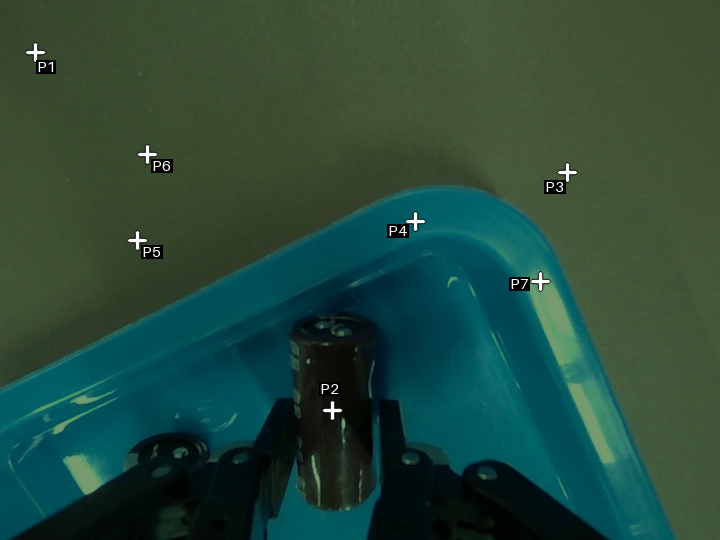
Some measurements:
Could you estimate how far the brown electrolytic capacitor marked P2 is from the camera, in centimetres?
I'd say 13.8 cm.
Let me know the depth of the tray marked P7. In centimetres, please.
It's about 12.1 cm away.
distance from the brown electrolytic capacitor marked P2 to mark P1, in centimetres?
It's about 16.2 cm.
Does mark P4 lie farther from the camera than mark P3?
Nope
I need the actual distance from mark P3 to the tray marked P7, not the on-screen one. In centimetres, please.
My estimate is 4.5 cm.
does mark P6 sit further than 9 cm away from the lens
Yep
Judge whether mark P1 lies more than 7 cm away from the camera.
Yep
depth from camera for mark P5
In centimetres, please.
The camera is 16.5 cm from mark P5.
